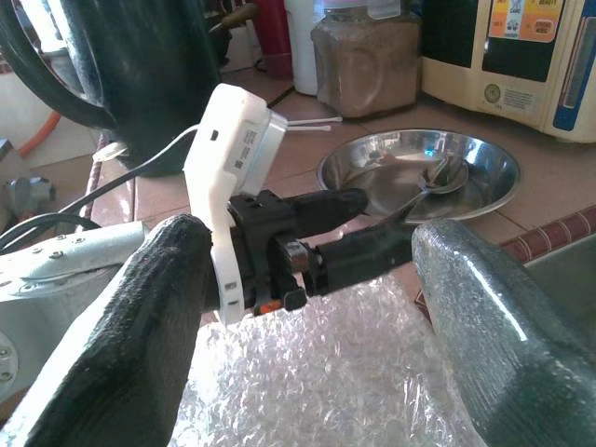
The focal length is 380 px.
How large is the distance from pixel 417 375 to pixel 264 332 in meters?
0.081

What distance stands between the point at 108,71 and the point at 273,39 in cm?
35.6

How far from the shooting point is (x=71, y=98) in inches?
14.83

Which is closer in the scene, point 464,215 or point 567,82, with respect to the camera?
point 464,215

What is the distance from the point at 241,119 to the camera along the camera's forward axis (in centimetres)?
16.4

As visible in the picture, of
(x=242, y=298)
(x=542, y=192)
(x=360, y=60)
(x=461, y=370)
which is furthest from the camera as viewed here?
(x=360, y=60)

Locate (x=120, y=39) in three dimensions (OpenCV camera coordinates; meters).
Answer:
(-0.174, -0.179, 0.366)

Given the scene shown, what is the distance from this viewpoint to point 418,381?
178 mm

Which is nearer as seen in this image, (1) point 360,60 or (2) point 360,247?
(2) point 360,247

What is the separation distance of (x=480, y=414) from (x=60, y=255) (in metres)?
0.177

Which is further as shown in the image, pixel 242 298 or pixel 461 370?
pixel 242 298

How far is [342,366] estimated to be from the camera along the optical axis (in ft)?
0.623

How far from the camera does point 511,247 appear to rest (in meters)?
0.266

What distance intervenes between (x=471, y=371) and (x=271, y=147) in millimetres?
134

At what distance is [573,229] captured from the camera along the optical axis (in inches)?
10.79

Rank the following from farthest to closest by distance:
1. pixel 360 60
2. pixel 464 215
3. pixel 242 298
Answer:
pixel 360 60
pixel 464 215
pixel 242 298

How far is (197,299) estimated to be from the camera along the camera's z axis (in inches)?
3.31

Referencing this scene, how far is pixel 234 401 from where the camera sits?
173 mm

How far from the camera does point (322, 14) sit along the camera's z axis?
1.479ft

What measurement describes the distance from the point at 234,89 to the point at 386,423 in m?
0.167

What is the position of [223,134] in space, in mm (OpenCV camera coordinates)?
(-33, -38, 167)

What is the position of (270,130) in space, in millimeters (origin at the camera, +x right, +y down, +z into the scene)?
(-12, -42, 174)

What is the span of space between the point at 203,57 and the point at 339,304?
0.324 meters
